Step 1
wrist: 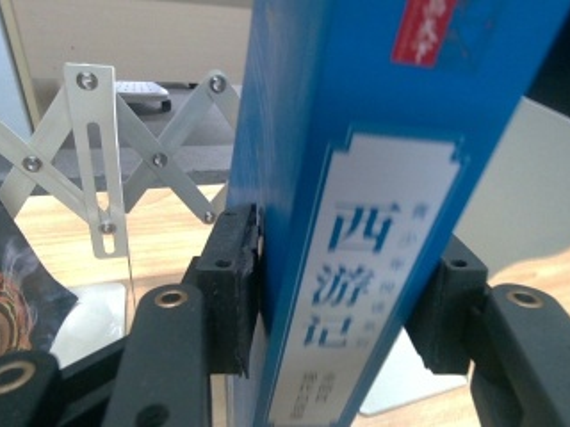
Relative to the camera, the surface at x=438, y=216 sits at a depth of 6.1 cm.
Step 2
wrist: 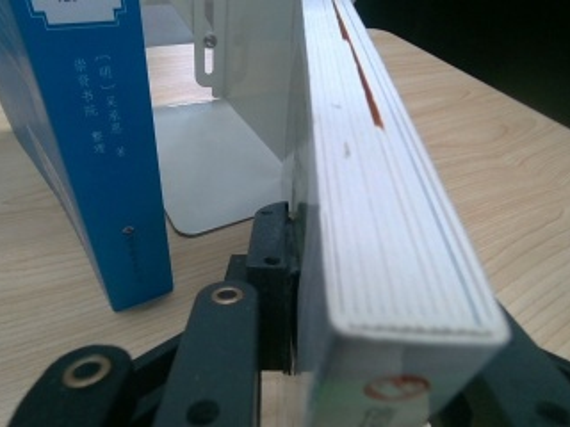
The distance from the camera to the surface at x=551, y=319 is 19.9 cm.
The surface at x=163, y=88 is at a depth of 32.0 cm.
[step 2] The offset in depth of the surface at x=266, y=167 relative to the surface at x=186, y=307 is 7.8 cm.
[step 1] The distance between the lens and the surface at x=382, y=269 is 7.7 cm.
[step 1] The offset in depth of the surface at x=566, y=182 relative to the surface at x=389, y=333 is 11.0 cm.
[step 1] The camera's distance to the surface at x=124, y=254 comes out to 26.4 cm.
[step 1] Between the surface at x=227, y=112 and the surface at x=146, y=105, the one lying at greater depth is the surface at x=146, y=105.
